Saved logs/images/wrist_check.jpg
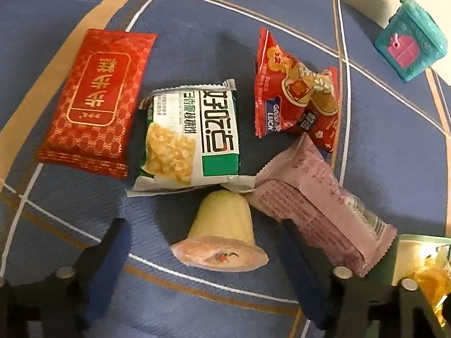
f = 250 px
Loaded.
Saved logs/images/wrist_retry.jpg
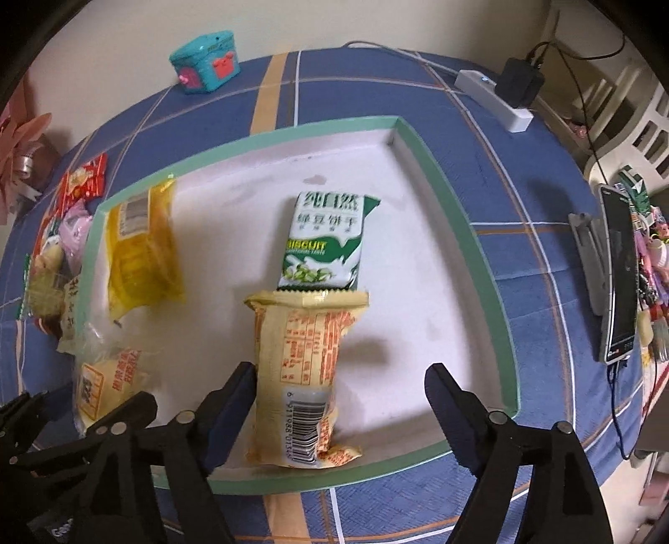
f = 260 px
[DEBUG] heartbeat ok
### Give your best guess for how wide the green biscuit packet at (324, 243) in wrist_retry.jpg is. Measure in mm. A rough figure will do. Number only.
41

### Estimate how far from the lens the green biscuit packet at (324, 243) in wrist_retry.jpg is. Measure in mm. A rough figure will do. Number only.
136

